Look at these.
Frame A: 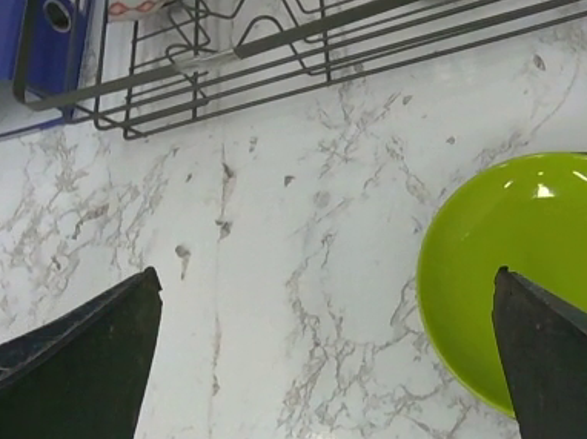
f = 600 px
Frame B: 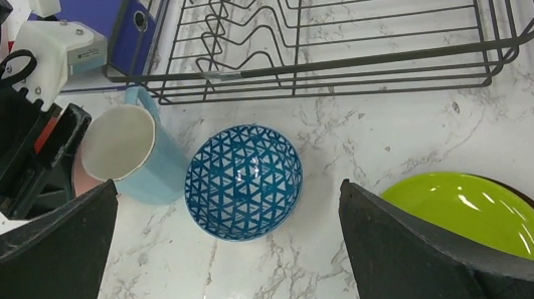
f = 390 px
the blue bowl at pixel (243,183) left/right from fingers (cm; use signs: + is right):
1.6
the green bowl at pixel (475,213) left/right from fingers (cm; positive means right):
21.1
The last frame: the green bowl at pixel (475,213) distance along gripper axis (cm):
8.5
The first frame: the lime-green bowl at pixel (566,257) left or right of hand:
right
